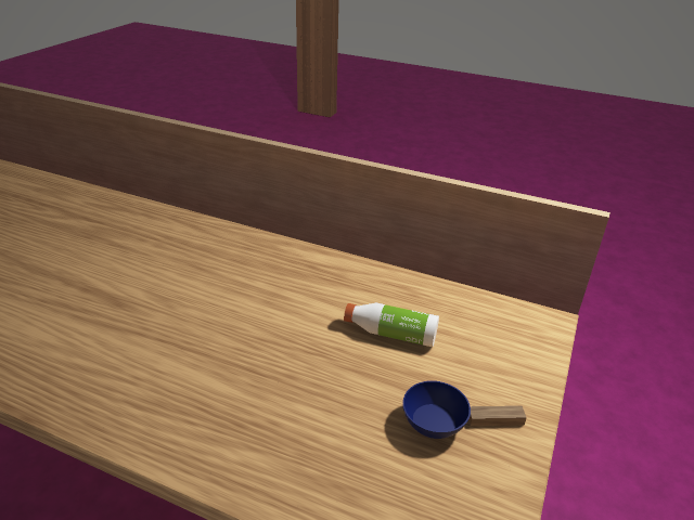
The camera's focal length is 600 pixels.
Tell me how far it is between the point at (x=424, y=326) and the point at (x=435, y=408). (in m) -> 0.136 m.
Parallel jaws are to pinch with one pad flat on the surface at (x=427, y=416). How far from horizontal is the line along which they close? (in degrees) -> 90°.
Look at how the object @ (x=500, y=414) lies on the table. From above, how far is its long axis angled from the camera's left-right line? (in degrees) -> 3°.
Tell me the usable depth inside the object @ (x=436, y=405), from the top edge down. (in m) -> 0.030 m.
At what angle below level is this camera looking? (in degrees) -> 34°.
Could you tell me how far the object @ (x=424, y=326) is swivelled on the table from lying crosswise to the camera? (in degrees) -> 17°.
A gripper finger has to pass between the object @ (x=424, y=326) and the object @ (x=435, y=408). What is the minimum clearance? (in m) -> 0.093 m.
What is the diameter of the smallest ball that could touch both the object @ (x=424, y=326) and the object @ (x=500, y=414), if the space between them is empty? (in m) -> 0.126 m.
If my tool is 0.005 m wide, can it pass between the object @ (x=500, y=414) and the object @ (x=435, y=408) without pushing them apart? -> Yes.
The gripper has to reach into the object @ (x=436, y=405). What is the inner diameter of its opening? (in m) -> 0.086 m.
